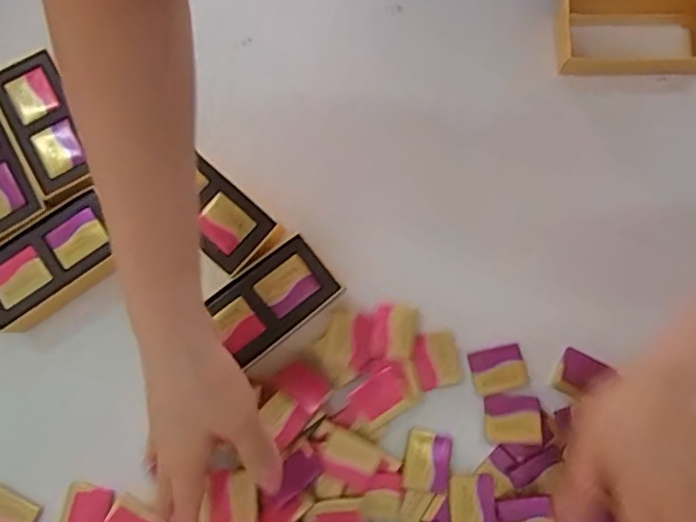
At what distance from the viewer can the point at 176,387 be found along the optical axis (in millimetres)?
304

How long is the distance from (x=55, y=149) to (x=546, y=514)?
439 mm

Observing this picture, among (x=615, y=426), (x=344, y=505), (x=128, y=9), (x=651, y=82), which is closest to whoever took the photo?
(x=128, y=9)

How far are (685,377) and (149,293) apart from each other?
1.021ft

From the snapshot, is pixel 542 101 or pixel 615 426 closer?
pixel 615 426

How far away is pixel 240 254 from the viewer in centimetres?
42.2

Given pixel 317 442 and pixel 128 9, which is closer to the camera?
pixel 128 9

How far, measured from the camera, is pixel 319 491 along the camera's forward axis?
1.329ft

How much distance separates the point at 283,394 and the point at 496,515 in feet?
0.56

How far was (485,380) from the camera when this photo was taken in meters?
0.42

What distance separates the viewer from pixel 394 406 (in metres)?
0.42

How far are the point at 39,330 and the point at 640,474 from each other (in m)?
0.43

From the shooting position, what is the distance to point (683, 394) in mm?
334

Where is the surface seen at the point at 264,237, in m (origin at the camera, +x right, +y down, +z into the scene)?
(-0.061, -0.018, 0.424)

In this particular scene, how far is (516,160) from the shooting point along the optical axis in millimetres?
497

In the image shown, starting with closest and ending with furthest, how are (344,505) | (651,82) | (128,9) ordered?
(128,9) → (344,505) → (651,82)

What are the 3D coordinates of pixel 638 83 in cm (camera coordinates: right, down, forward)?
(23.9, -14.6, 45.7)

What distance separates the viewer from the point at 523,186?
1.638 ft

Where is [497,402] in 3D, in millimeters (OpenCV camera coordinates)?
(110, 103, 418)

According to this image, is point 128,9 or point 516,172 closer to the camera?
point 128,9

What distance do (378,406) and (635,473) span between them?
0.563ft

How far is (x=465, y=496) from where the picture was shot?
40.3 cm

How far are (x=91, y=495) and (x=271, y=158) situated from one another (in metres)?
0.29
